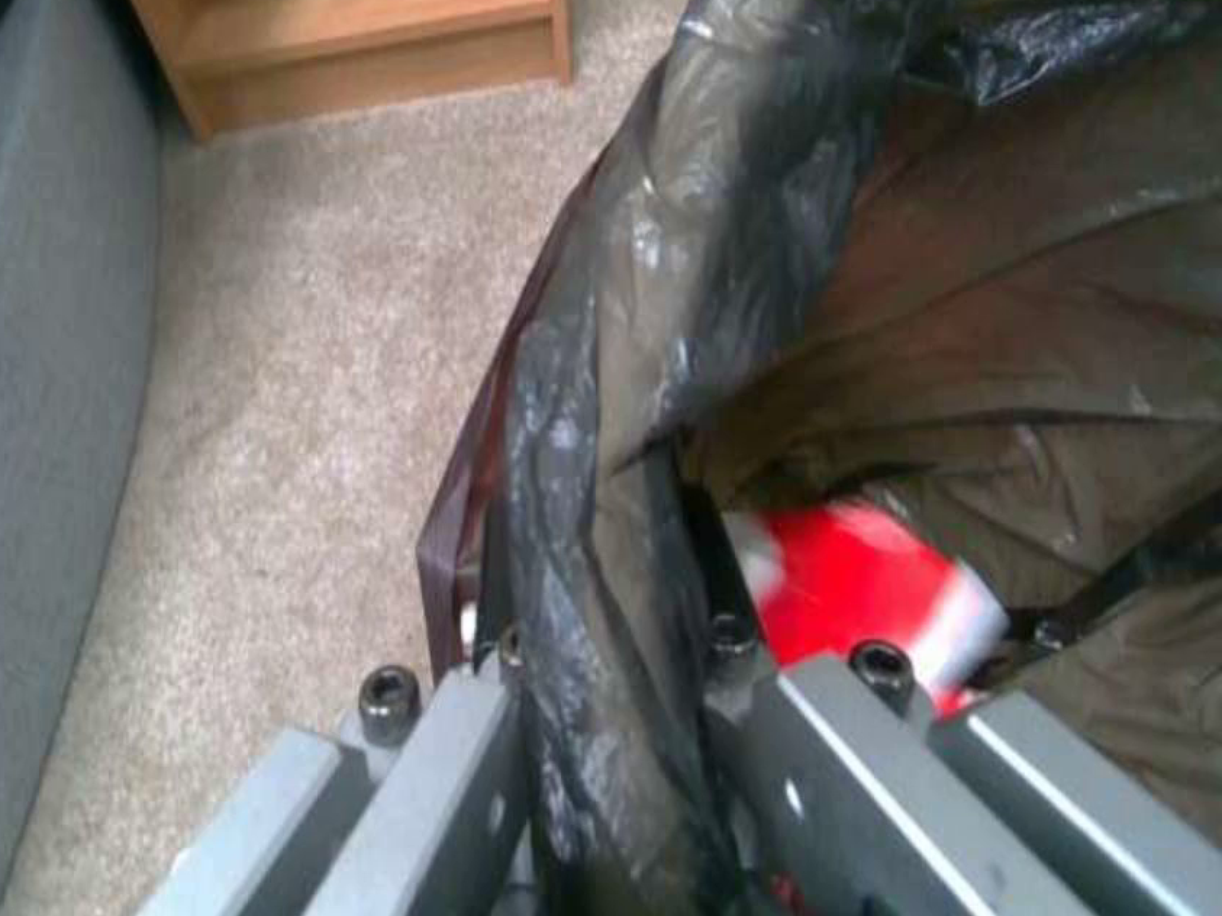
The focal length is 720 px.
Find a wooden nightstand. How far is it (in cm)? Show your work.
Pixel: (277, 19)
Edges: (145, 28), (568, 28)
Apparent size = 568 - 145 = 423 px
Physical size ≈ 39.2 cm
Distance from the camera = focal length · physical size / apparent size = 720 · 39.2 / 423 = 66.7 cm
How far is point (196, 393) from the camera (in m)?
0.60
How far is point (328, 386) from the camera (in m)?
0.59
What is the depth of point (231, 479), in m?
0.56
